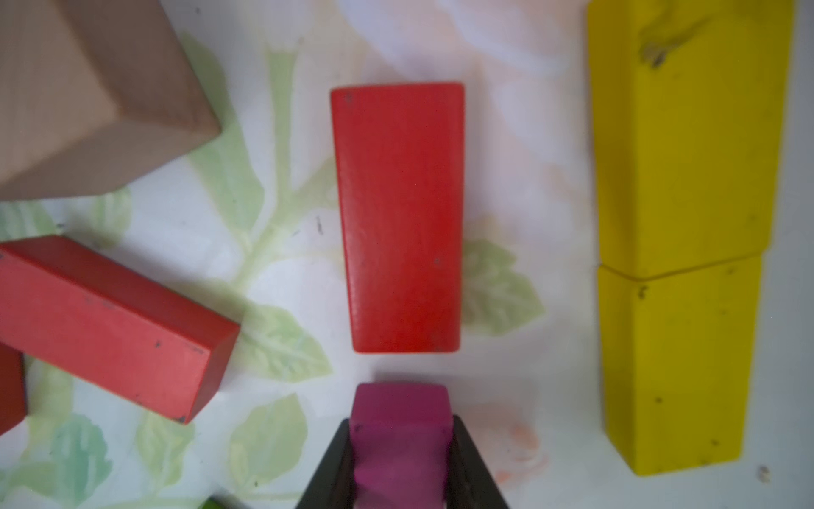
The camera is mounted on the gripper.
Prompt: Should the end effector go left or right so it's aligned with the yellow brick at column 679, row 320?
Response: right

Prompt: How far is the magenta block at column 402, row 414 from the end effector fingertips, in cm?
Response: approximately 1.7 cm

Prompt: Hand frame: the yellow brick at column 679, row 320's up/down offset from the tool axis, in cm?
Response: up 4.4 cm

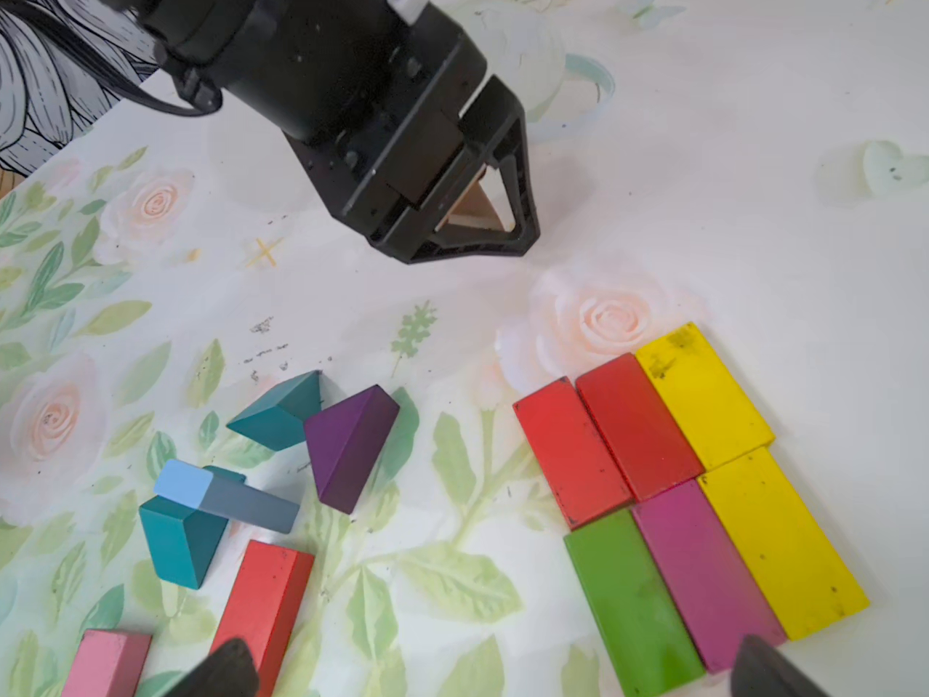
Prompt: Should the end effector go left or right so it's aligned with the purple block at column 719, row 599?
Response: right

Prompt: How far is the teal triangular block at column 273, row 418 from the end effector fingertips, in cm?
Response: approximately 18.7 cm

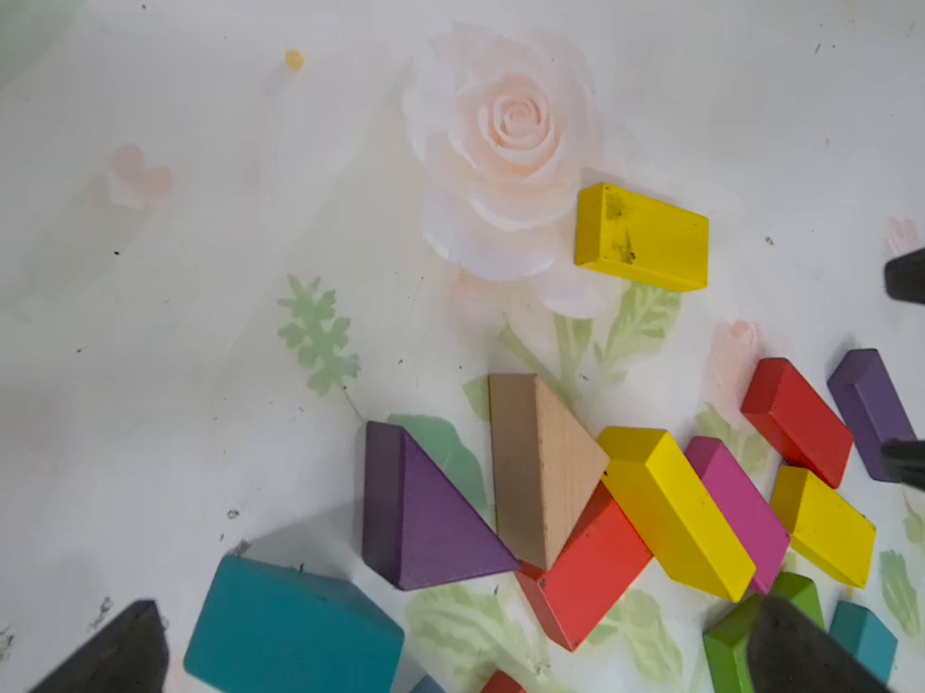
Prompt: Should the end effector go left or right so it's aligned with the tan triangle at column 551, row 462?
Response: right

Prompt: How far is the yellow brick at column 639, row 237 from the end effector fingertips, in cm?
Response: approximately 17.6 cm

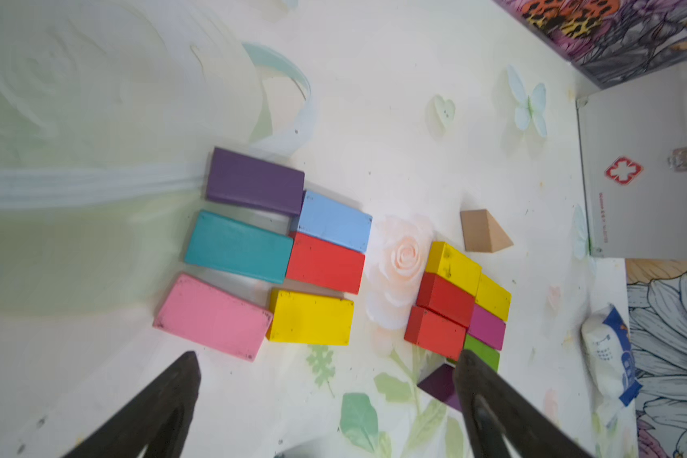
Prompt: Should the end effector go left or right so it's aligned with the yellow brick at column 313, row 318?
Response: left

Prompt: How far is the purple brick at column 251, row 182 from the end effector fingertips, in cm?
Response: approximately 11.5 cm

